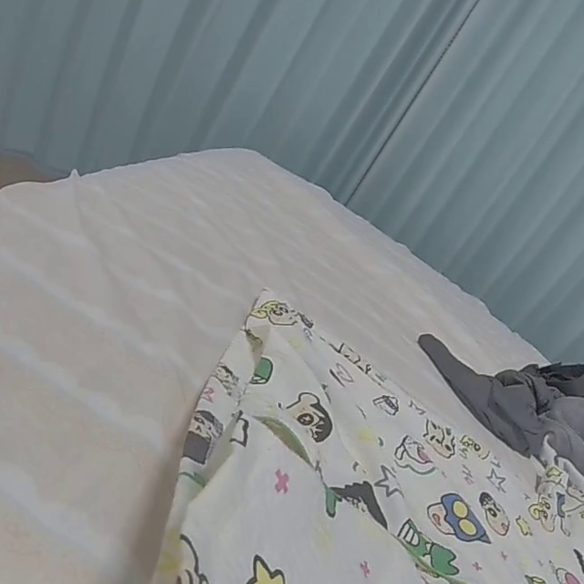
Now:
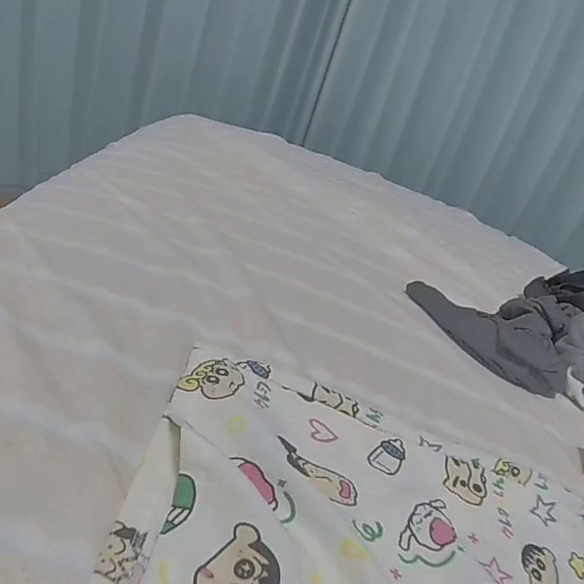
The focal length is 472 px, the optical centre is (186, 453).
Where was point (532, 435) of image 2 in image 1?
[507, 475]
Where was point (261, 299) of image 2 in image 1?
[301, 307]
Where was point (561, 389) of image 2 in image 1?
[536, 452]
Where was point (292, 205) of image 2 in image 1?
[332, 249]
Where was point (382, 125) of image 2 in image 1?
[420, 207]
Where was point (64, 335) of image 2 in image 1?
[141, 279]
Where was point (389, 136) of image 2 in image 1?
[423, 218]
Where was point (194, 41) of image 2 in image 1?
[271, 88]
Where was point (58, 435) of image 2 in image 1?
[134, 345]
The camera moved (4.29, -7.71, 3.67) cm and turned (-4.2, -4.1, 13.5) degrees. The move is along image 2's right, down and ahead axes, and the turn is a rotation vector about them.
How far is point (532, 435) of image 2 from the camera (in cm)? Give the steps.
In image 1: (507, 475)
Lens distortion: too large to triangulate
Estimated depth ~ 38.8 cm
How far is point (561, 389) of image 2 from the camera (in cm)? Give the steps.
In image 1: (536, 452)
Lens distortion: too large to triangulate
Estimated depth ~ 45.4 cm
